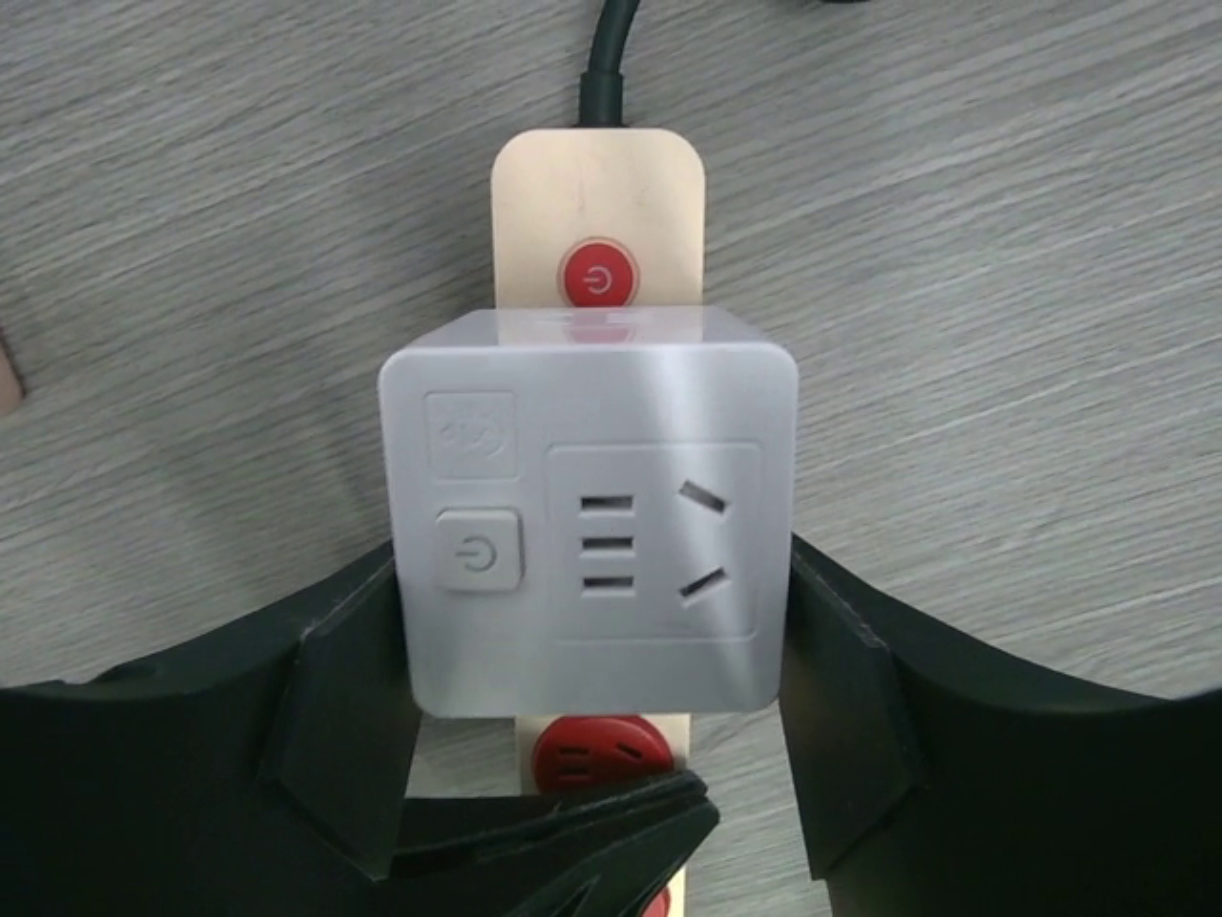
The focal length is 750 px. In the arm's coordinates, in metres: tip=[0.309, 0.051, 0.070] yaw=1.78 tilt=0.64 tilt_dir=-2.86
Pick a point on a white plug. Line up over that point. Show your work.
White plug: pixel (589, 518)
Going straight down, the gripper lands at: (599, 547)
Gap right in the image ≈ 0.001 m
Gap up in the image ≈ 0.018 m
Image right, in the arm's axes = (cos(yaw), sin(yaw)) = (cos(1.78), sin(1.78)) = (-0.208, 0.978)
Image up, in the arm's axes = (-sin(yaw), cos(yaw)) = (-0.978, -0.208)
Move = gap right × image right + gap up × image up = 0.001 × (-0.208, 0.978) + 0.018 × (-0.978, -0.208) = (-0.018, -0.003) m
Target = tip + move = (0.309, 0.051) + (-0.018, -0.003) = (0.291, 0.048) m
Length of the move = √((-0.018)² + (-0.003)²) = 0.018 m
Lined up before the move (within 0.02 m)? 0.018 < 0.02, so yes
